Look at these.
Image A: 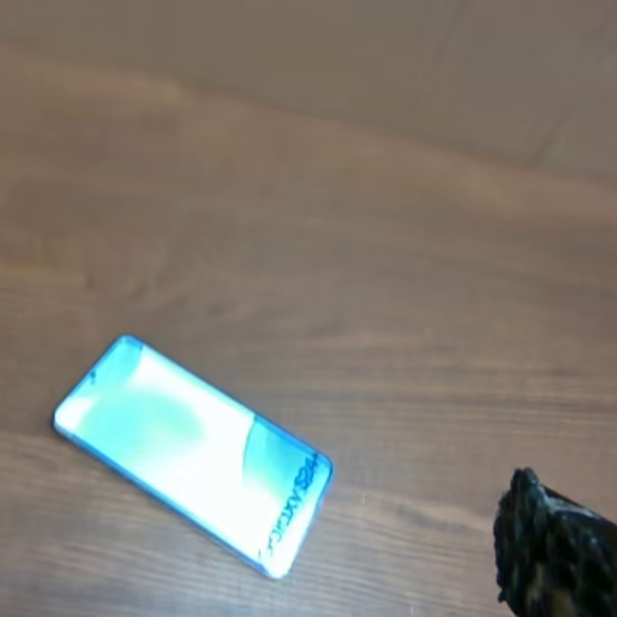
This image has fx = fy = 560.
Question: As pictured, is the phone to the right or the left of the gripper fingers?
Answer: Left.

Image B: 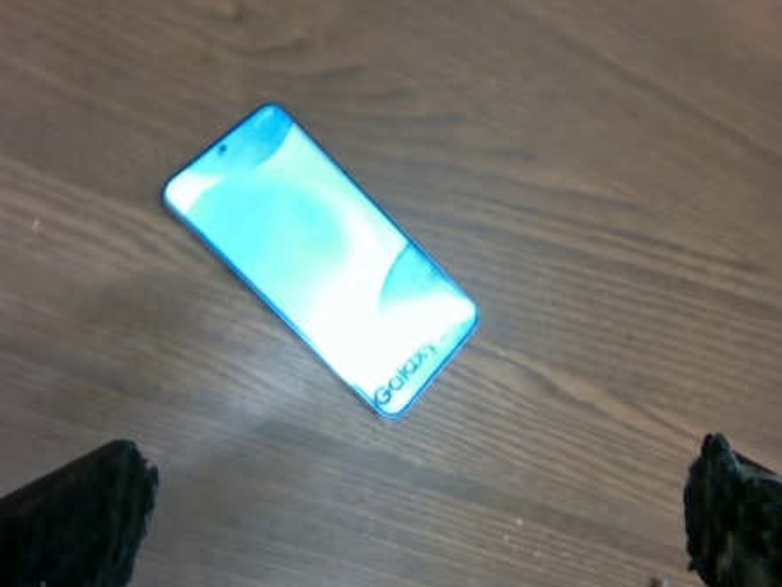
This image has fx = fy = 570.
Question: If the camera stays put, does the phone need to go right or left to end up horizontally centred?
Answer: Right.

